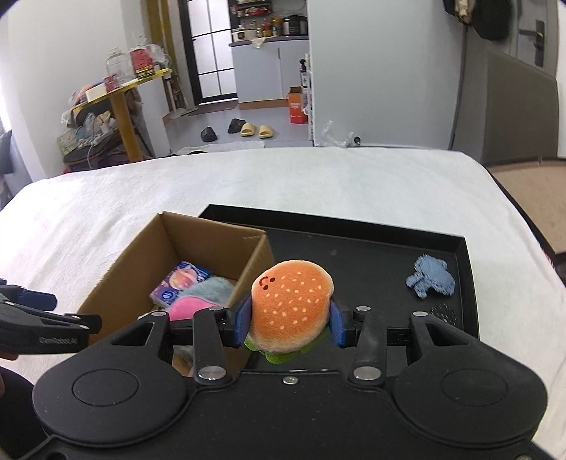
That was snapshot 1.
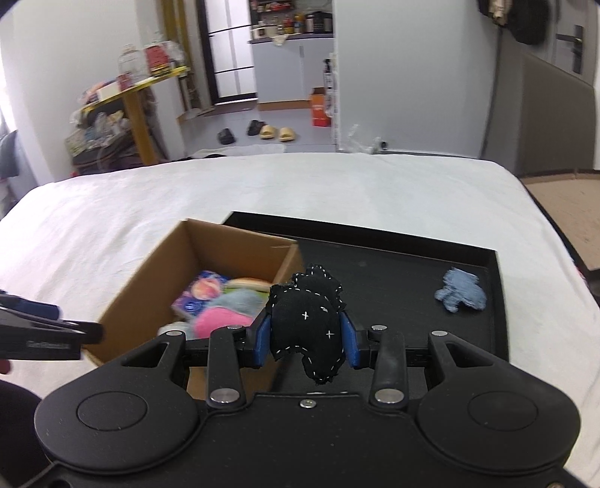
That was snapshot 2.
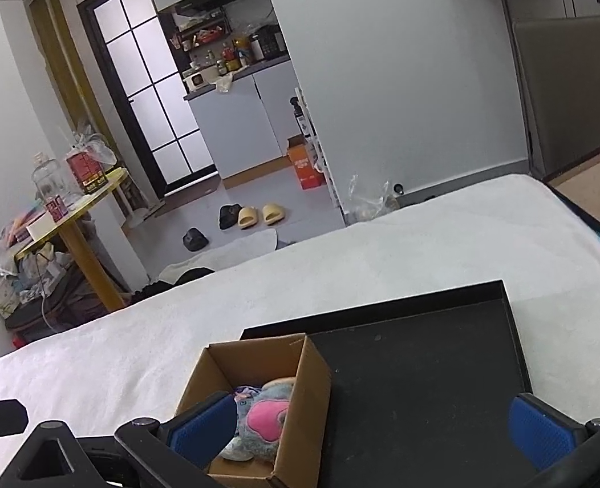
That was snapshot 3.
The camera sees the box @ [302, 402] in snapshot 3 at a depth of 41.6 cm.
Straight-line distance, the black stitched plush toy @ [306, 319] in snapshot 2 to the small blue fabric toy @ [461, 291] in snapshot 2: 25.7 cm.
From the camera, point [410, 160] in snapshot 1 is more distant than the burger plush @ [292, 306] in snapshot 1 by 44.4 cm.
